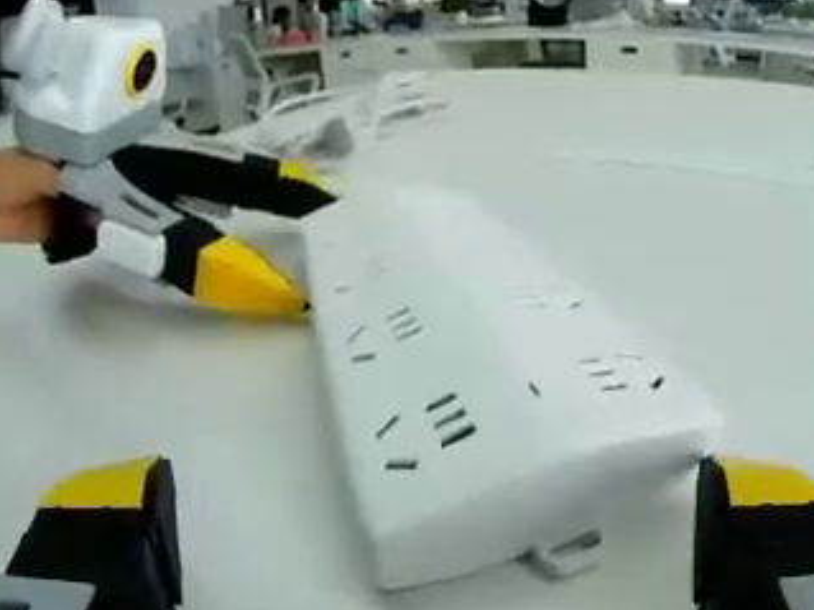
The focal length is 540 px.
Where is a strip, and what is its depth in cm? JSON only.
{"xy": [481, 389], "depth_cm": 13.8}
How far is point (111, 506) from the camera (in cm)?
7.6
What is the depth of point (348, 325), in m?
0.187
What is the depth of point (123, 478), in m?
0.087
